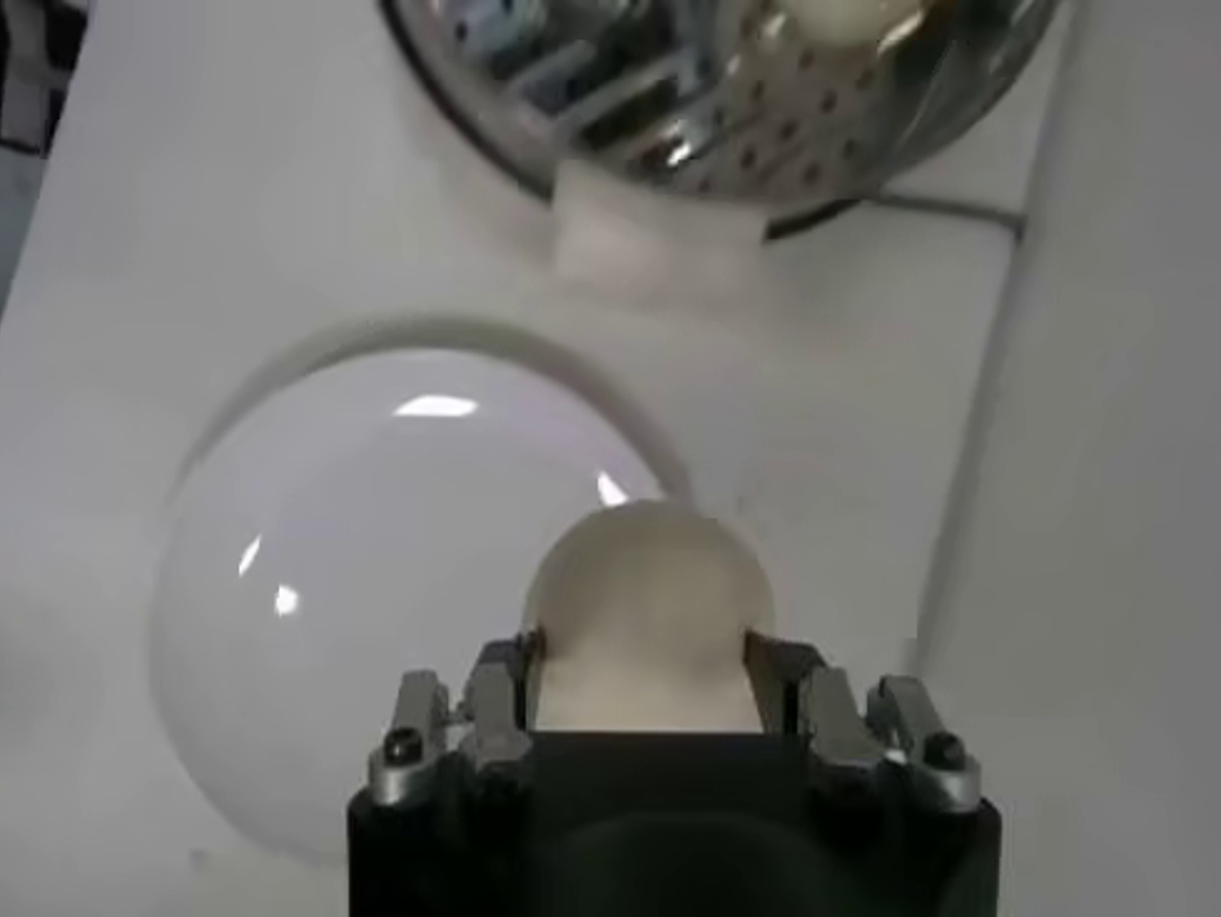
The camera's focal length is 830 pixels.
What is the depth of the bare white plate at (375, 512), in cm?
47.3
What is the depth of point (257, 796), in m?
0.478
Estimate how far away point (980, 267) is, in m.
0.558
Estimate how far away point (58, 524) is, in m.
0.464
